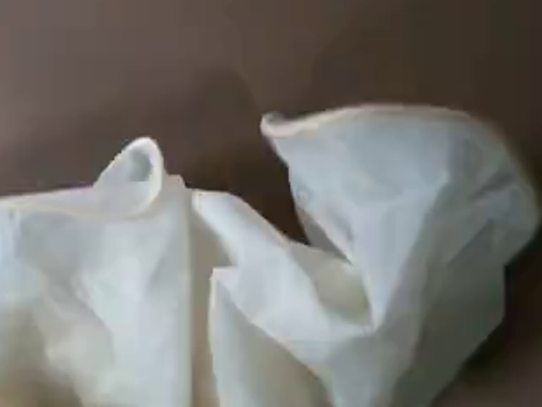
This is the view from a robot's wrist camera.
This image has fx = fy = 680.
camera-to-surface at <67, 203> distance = 128 mm.
the surface at <266, 22> distance from lens = 153 mm.
the surface at <460, 249> distance from lens = 127 mm.
depth reading for the crumpled off-white gloves seen at <175, 340> = 120 mm.
